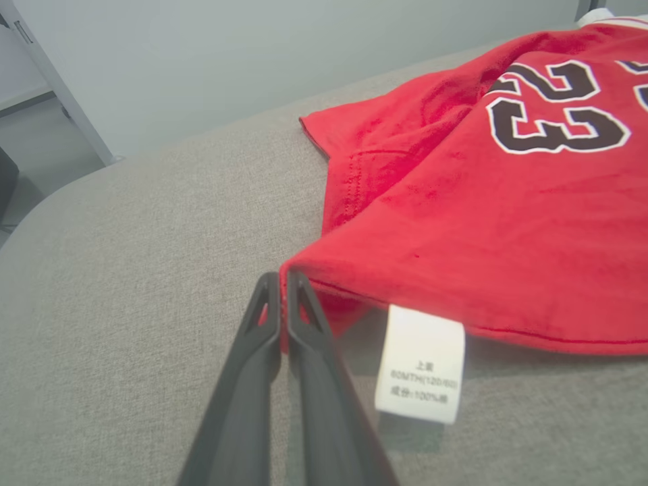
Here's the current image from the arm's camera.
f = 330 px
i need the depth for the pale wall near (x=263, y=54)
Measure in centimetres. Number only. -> 57.1
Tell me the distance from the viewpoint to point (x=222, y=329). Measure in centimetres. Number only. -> 16.9
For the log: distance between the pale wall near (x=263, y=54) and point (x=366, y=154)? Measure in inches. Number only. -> 19.1
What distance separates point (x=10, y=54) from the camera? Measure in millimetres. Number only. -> 1776
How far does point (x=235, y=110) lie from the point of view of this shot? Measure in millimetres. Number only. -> 631
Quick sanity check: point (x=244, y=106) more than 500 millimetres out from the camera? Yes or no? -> Yes.
